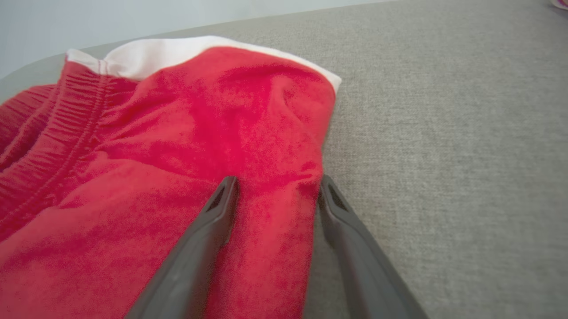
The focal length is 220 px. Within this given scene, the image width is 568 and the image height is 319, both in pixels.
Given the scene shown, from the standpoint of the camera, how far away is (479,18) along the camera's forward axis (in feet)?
0.38

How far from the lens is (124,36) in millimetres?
234

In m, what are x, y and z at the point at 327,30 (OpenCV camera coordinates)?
(0.028, -0.097, 0.145)

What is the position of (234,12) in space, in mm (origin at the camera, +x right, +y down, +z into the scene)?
(-46, -149, 195)

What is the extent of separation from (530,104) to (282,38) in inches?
5.52

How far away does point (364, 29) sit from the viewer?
13.7cm

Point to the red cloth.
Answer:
(177, 133)

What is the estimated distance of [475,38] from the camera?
11.2cm

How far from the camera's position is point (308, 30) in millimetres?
149

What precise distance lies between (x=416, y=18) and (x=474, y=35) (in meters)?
0.03

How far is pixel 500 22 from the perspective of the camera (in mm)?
111

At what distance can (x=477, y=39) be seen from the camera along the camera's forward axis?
112mm

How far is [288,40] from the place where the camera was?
0.15 meters
